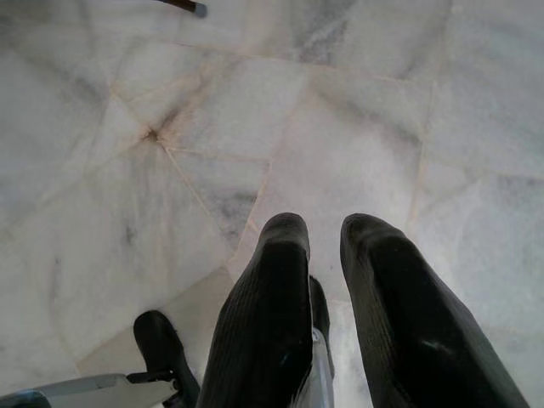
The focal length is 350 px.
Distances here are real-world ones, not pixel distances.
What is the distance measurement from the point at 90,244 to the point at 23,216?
0.571 feet

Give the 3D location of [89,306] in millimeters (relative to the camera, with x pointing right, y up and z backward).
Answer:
(-371, -212, -687)

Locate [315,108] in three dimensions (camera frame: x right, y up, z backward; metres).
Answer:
(0.090, 0.196, -0.723)

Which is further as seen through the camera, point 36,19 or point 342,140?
point 36,19

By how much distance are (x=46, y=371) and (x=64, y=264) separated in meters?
0.207

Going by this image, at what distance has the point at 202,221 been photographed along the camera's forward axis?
69.7 cm

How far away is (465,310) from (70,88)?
96.5 cm

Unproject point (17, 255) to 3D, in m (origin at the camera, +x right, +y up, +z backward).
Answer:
(-0.542, -0.114, -0.720)

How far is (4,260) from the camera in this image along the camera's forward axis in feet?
2.364

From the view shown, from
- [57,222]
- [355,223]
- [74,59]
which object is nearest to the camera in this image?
[355,223]

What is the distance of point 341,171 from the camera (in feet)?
2.277

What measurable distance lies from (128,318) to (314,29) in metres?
0.726

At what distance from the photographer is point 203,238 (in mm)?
691

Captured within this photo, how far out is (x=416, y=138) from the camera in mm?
693

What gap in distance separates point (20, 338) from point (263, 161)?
0.607m

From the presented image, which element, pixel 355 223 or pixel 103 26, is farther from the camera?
pixel 103 26

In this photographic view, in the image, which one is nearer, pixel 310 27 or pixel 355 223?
pixel 355 223

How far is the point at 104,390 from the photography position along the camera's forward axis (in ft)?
1.404

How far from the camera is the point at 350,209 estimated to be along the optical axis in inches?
26.72

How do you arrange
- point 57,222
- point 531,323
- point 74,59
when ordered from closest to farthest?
point 531,323, point 57,222, point 74,59

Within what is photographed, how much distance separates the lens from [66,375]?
2.195 feet

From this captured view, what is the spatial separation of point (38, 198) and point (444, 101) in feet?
2.916

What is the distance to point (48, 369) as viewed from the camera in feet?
2.211
